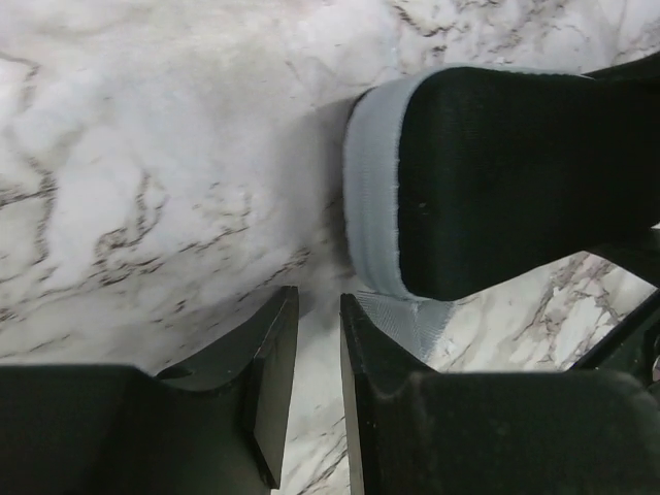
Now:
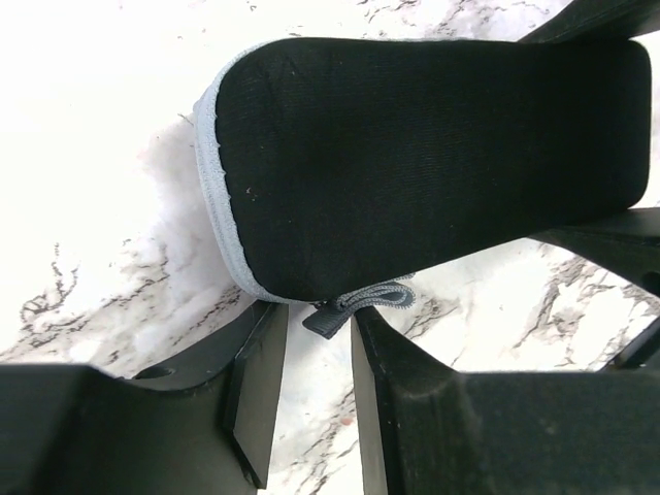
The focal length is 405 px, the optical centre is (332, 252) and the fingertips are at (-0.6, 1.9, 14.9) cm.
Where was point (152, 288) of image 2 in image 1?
[229, 238]
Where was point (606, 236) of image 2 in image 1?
[640, 251]
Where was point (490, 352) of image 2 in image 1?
[494, 342]
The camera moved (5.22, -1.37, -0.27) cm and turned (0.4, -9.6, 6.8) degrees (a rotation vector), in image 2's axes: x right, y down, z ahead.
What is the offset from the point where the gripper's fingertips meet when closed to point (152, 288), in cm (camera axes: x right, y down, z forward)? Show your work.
Same point in image 1: (229, 238)
Lens distortion: small
With the camera's turn undone = (229, 238) rotated by (-0.4, 9.6, -6.8) degrees = (298, 249)
Shift in x = 298 - 152 = 146 px
Pixels from centre = 298 - 332 = -34 px
Depth = (focal length × move right - pixels from centre × move ahead) / shift = (405 × 5.22 - (-34) × (-0.27)) / 146 = (2114.1 - 9.18) / 146 = 2104.92 / 146 = 14.4 cm
Right of the camera = (x - centre x) × depth / focal length = (152 - 332) × 14.4 / 405 = -6.4 cm
Down from the camera = (y - centre y) × depth / focal length = (288 - 252) × 14.4 / 405 = 1.3 cm
Offset = (right, down, depth) - fingertips = (-6.4, 1.3, 14.4) - (-0.6, 1.9, 14.9) = (-5.8, -0.6, -0.5) cm
Would the fingertips close on that exact spot? no
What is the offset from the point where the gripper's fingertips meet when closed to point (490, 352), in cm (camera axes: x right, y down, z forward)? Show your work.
Same point in image 1: (494, 342)
Lens distortion: small
With the camera's turn undone = (494, 342) rotated by (-0.4, 9.6, -6.8) degrees = (590, 327)
Shift in x = 590 - 490 = 100 px
Pixels from centre = 590 - 332 = 258 px
Depth = (focal length × move right - pixels from centre × move ahead) / shift = (405 × 5.22 - 258 × (-0.27)) / 100 = (2114.1 - (-69.66)) / 100 = 2183.76 / 100 = 21.8 cm
Right of the camera = (x - centre x) × depth / focal length = (490 - 332) × 21.8 / 405 = 8.5 cm
Down from the camera = (y - centre y) × depth / focal length = (352 - 252) × 21.8 / 405 = 5.4 cm
Offset = (right, down, depth) - fingertips = (8.5, 5.4, 21.8) - (-0.6, 1.9, 14.9) = (9.1, 3.5, 6.9) cm
Would the fingertips close on that exact spot? no
